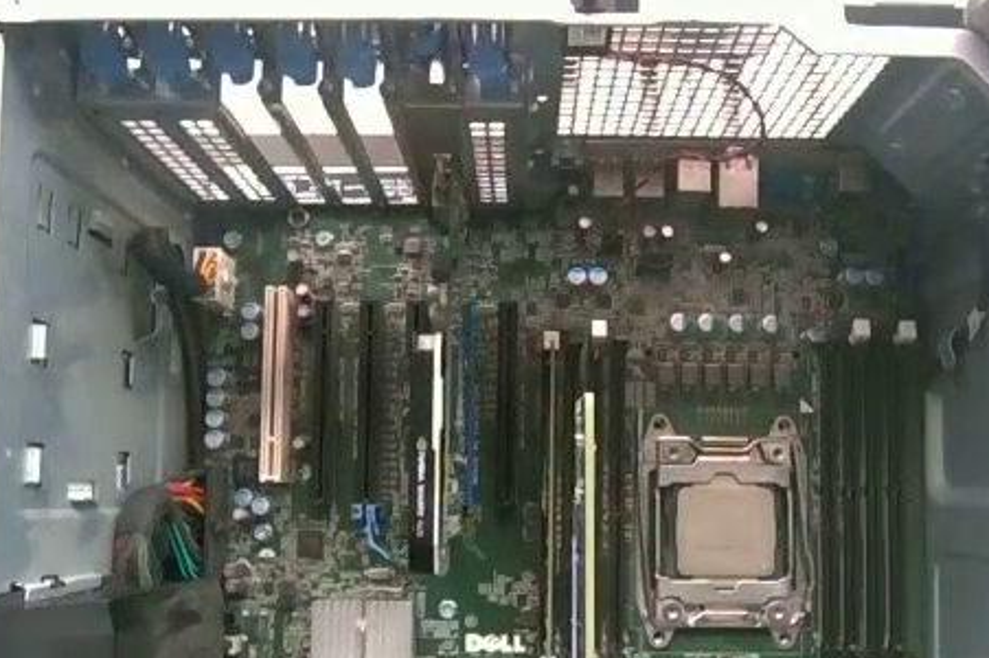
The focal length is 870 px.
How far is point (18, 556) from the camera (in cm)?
25.8
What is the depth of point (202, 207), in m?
0.39
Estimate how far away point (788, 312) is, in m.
0.39
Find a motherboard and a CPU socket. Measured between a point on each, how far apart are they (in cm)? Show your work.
Motherboard: at (540, 516), depth ≈ 38.6 cm
CPU socket: at (720, 534), depth ≈ 37.9 cm
Offset in the image plane ≈ 7.8 cm
Depth offset = 38.6 - 37.9 = 0.7 cm
Straight-line distance = sqrt(offset in the image plane^2 + depth offset^2) = sqrt(7.8^2 + 0.7^2) = 7.8 cm
